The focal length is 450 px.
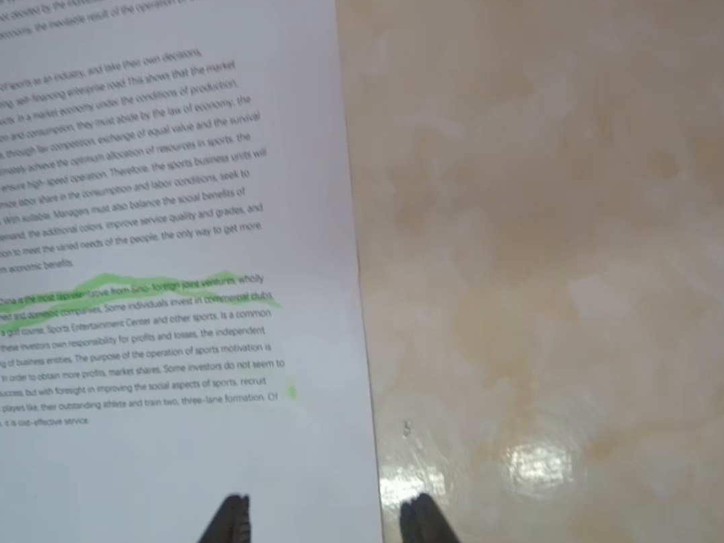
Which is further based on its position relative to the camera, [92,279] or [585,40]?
[92,279]

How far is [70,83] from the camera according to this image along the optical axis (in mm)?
173

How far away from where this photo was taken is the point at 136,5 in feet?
0.549

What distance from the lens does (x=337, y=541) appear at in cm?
18.5

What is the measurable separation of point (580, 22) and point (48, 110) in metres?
0.203

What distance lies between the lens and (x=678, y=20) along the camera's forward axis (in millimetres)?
157

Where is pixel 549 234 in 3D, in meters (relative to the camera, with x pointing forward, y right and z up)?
(0.167, 0.066, 0.012)

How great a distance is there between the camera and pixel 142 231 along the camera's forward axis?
0.177m

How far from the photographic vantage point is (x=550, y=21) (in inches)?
6.26

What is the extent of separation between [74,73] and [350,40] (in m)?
0.112

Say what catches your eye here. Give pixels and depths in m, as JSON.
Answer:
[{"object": "files", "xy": [137, 172], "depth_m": 0.175}]

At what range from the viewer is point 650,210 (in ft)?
0.538

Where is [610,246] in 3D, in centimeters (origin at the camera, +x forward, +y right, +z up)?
(16.6, 8.6, 0.8)

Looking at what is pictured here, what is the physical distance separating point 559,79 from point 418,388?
0.115 m

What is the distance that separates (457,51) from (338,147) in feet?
0.170

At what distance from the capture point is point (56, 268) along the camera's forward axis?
0.181m

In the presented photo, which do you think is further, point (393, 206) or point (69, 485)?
point (69, 485)

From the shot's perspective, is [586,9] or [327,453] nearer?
[586,9]
